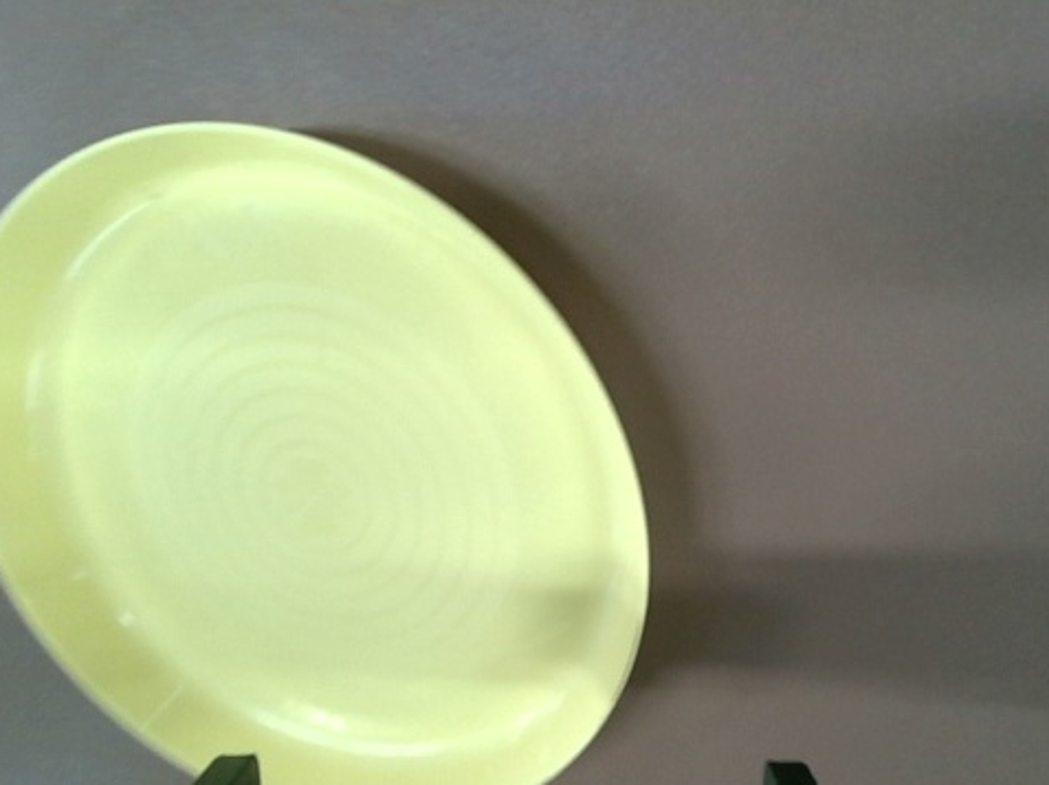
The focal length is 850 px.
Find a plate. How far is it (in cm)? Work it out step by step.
Pixel: (297, 471)
Opposite edges: (4, 210), (588, 741)
Size in the image = √((588 − 4)² + (741 − 210)²) = 789 px
Actual size ≈ 18.2 cm
Depth = focal length × actual size / size in the image = 850 × 18.2 / 789 = 19.6 cm
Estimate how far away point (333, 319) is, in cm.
19.3
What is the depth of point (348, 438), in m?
0.206
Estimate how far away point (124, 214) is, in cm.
19.1
